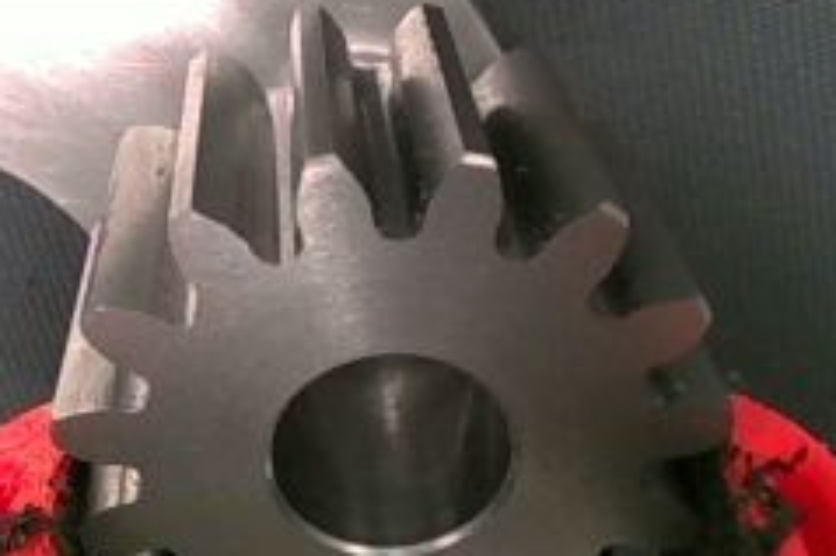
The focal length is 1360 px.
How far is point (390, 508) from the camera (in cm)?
8.6
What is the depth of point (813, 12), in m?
0.128
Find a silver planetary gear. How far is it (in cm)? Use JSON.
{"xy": [292, 428], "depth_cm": 8.7}
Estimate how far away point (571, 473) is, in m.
0.081
